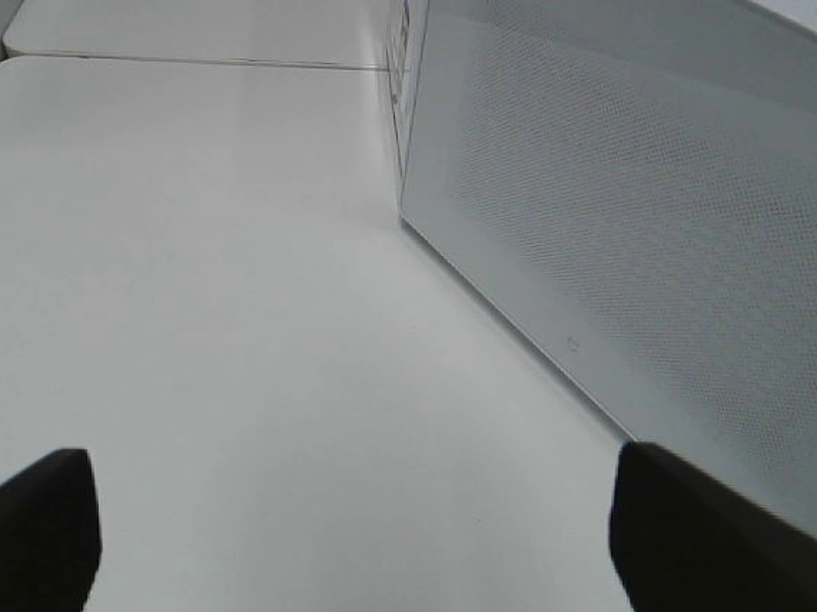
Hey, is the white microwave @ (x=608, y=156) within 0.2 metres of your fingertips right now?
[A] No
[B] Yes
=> [A] No
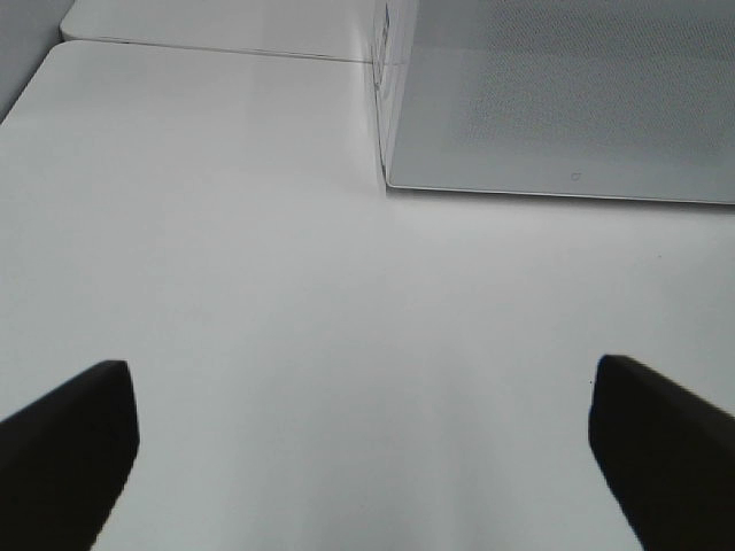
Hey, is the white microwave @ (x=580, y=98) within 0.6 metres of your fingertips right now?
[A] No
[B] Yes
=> [B] Yes
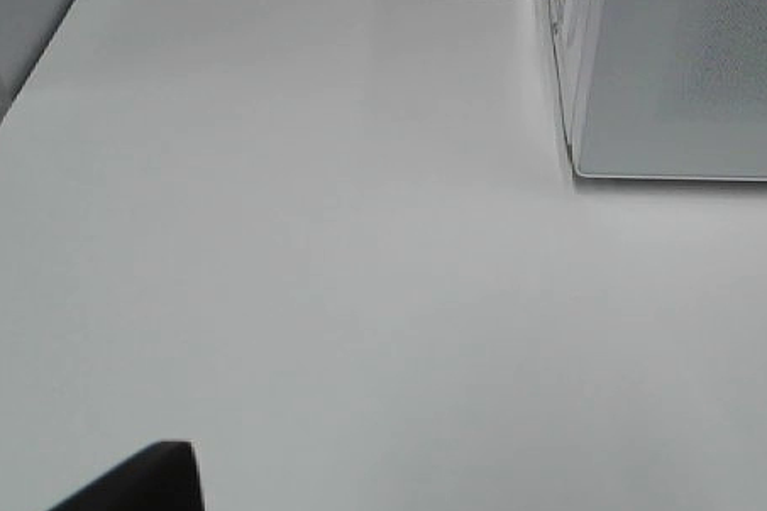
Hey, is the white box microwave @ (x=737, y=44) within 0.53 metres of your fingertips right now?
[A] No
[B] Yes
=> [B] Yes
